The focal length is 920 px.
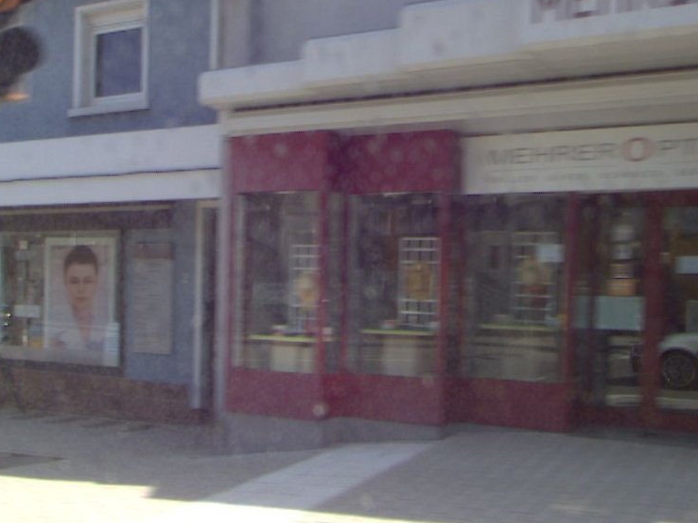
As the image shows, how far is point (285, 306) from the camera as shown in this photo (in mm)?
9722

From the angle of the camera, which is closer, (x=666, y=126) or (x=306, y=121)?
(x=666, y=126)

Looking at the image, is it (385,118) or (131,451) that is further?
(131,451)

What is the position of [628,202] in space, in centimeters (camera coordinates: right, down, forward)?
(256, -52, 876)

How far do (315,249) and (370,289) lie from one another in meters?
1.60

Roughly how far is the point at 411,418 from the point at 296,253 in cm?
187

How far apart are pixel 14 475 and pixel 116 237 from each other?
5086mm

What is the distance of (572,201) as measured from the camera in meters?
8.99

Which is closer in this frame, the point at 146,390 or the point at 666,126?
the point at 666,126

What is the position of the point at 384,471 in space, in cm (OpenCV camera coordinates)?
(26, 156, 708)

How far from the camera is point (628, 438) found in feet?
27.0

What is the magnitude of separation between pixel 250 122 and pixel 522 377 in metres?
3.57

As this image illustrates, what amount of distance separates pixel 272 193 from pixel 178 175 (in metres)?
2.45

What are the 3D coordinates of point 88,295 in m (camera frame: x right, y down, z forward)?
(-3.91, 0.49, 13.55)

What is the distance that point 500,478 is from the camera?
6.68 metres

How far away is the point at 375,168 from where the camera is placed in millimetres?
8592

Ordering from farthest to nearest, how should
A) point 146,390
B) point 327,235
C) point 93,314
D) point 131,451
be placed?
point 93,314 > point 146,390 > point 327,235 > point 131,451

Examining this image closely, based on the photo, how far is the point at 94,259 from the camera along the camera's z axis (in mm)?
13553

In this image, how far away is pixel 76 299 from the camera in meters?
13.6

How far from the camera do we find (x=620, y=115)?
7852 millimetres

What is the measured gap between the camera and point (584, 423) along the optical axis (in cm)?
884

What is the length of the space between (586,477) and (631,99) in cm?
272

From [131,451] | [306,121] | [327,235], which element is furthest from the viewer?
[327,235]
